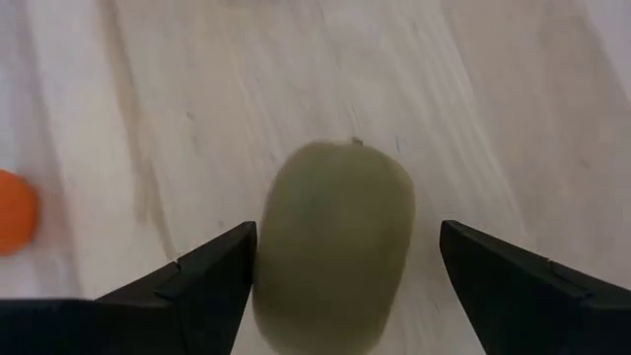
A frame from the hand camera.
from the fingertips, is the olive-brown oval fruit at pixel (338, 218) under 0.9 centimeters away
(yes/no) no
